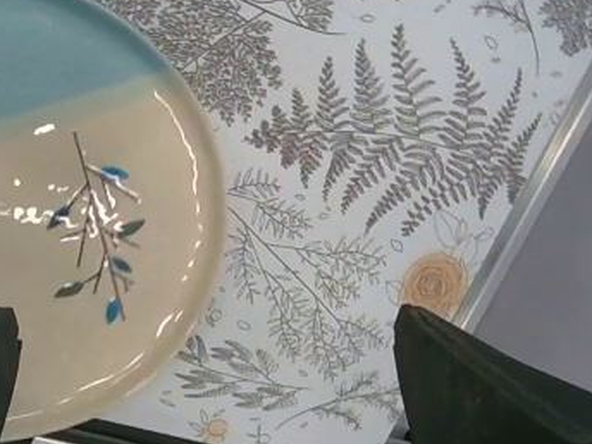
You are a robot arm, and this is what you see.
What's the range from the camera to the spot at pixel column 112, row 140 in centimeters? Reply in plain English.
28.4 cm or so.
depth from camera for the spot at pixel column 49, row 224
In centimeters, please. Reply in plain English.
The depth is 28.3 cm.
Estimate the camera's range to the spot at pixel column 329, row 307. In centimeters, please. Reply in plain English.
I'd estimate 36.0 cm.
